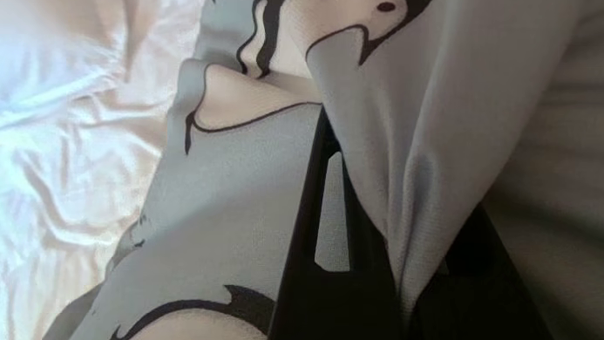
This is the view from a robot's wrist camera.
distance from camera to the spot at 82,275 (inches): 32.4
distance from camera to the spot at 49,4 (inches): 36.2
the spot at 44,78 range from camera (inches): 39.1
Euclidean the spot at 114,44–the spot at 49,4 (inches): 5.0
